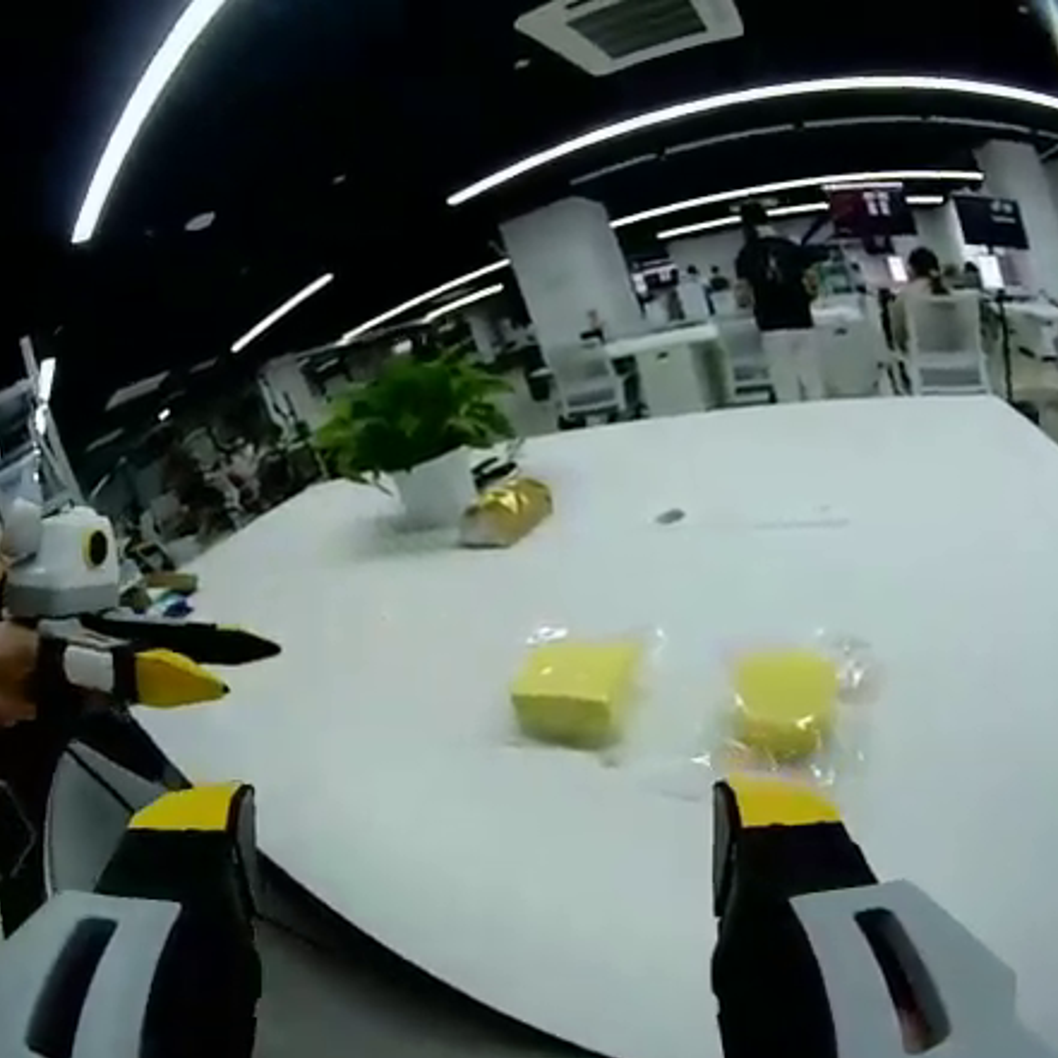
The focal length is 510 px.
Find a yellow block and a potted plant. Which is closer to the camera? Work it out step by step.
Yellow block: pixel (572, 689), depth ≈ 36.8 cm
Potted plant: pixel (409, 425), depth ≈ 79.8 cm
Comparison: 36.8 < 79.8
Answer: yellow block
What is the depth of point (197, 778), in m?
0.472
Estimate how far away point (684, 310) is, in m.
4.729
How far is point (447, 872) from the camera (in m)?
0.298
